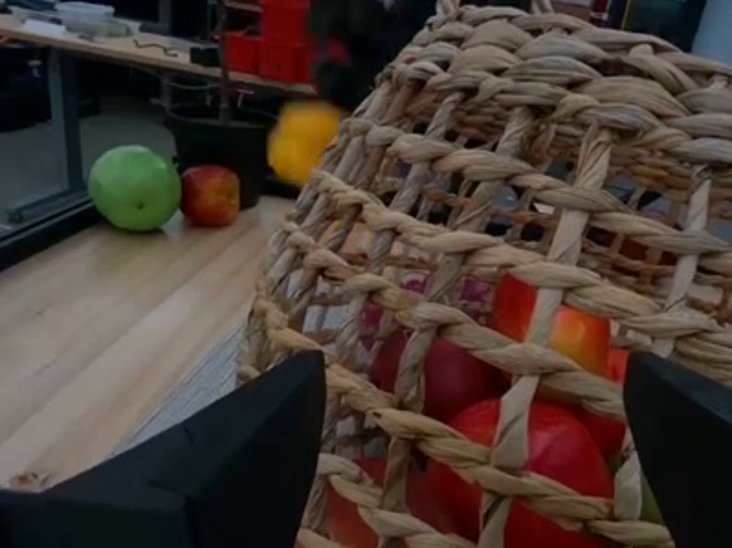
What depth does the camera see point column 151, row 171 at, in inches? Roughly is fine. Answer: 24 inches
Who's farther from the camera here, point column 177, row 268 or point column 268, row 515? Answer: Point column 177, row 268
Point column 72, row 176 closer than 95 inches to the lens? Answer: No
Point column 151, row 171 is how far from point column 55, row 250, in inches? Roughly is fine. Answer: 4 inches
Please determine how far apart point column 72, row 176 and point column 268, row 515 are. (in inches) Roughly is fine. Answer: 138 inches
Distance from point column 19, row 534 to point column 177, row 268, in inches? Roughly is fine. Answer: 21 inches
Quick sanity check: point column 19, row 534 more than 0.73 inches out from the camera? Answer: Yes
